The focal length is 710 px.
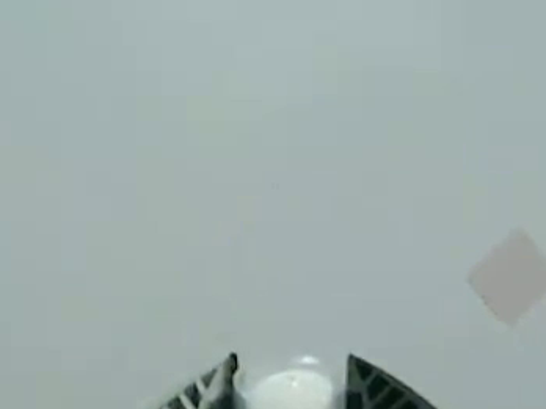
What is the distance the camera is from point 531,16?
1.268 feet

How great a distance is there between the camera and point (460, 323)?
405mm

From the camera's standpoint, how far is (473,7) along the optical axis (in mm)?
384

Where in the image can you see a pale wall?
[338, 101]

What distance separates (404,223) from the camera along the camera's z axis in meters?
0.40

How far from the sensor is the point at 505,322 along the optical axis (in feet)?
1.34
